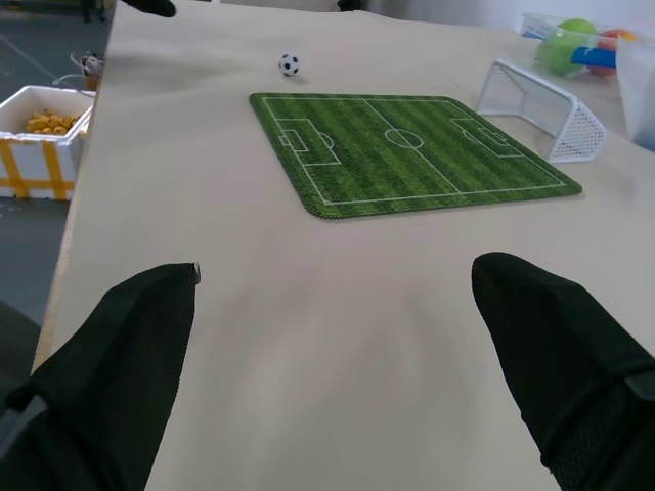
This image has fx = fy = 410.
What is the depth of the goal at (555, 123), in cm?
39.5
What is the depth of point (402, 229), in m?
0.24
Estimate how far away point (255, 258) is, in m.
0.21
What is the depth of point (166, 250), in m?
0.20
